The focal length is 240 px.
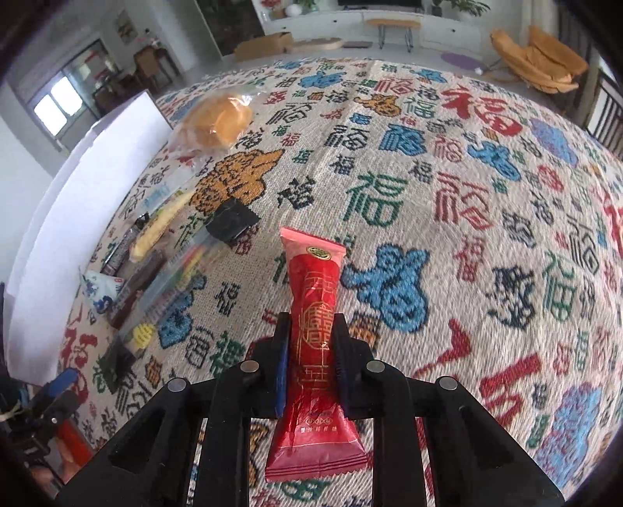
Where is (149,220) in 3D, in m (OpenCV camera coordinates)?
(-0.160, -0.039, 0.203)

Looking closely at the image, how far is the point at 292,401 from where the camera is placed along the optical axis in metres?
0.076

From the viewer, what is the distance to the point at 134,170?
0.935 feet

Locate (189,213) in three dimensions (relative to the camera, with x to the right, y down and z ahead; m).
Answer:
(-0.118, -0.045, 0.216)

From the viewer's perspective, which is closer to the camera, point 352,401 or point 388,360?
point 352,401

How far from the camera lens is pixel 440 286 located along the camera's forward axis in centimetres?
13.4

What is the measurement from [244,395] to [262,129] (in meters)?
0.273

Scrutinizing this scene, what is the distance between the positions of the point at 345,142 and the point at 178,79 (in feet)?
13.824

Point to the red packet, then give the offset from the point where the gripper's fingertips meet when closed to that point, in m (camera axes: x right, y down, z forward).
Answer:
(315,351), offset (0.002, 0.001, -0.037)

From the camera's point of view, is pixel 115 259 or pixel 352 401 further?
pixel 115 259

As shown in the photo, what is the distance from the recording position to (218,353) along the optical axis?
14.6 cm

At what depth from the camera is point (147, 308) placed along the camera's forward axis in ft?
0.528

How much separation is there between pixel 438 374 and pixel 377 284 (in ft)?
0.223

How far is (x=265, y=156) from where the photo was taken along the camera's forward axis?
22.4 cm

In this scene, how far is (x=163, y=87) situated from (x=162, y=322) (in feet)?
14.516

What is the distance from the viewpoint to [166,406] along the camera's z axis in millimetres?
53

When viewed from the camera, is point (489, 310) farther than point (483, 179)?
No

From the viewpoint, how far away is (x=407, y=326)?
0.129m
